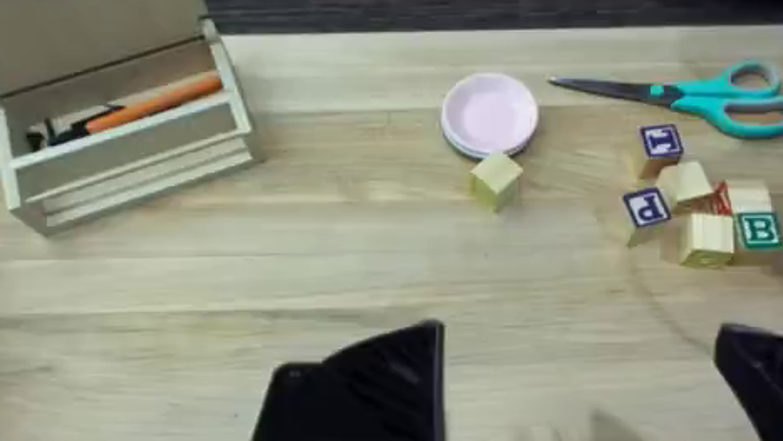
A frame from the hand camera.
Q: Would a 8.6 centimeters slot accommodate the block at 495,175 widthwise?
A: yes
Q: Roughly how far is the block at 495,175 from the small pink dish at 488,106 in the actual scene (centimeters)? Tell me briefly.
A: About 9.0 centimeters, straight-line.
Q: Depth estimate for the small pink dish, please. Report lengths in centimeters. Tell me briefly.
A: Estimated at 52.7 centimeters.
